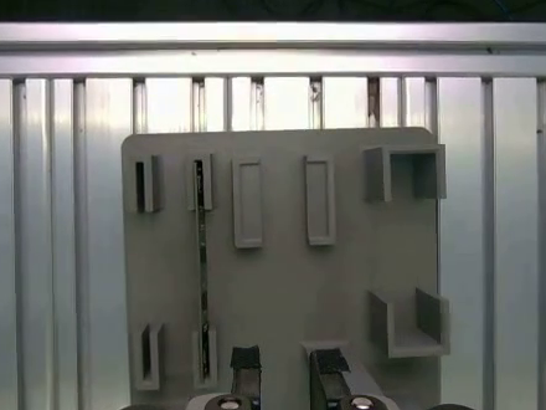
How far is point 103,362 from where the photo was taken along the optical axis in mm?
330

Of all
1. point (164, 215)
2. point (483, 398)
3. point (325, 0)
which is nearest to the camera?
point (164, 215)

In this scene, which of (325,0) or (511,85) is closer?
(511,85)

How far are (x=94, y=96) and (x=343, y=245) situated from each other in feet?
0.63

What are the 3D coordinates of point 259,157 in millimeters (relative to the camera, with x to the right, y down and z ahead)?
(-9, -31, 318)

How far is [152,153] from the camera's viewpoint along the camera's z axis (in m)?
0.32

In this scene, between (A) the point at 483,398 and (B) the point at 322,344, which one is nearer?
(B) the point at 322,344

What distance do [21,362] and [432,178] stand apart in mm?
293

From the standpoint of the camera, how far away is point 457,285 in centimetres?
34.4

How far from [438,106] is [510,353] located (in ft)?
0.59

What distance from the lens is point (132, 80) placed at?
1.061 feet

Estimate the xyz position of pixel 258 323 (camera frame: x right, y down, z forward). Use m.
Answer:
(-0.010, 0.078, 0.328)

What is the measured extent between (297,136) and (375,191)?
62mm

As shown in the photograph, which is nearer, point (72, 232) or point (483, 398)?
point (72, 232)

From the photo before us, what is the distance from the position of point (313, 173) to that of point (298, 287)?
0.250ft

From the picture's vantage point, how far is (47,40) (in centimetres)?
31.5

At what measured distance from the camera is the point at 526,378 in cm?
35.1

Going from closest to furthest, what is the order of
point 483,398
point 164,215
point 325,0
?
point 164,215 < point 483,398 < point 325,0

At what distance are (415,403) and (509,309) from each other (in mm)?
93

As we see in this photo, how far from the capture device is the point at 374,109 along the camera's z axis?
1.110 feet

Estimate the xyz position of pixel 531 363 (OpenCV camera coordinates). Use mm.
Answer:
(180, 110, 351)

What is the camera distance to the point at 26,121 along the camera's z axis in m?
0.32

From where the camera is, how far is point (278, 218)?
1.066 ft
